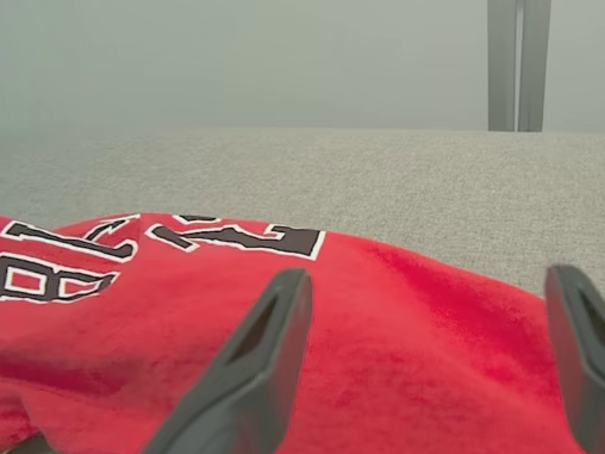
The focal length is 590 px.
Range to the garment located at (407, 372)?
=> 0.209 meters.
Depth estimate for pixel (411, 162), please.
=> 0.432 meters.
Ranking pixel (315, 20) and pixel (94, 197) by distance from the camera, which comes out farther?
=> Pixel (315, 20).
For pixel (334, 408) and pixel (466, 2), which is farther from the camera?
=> Pixel (466, 2).
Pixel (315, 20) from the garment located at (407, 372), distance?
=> 0.680 meters.
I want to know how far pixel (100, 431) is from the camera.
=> 0.242 meters.
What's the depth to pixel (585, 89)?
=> 0.724 meters.
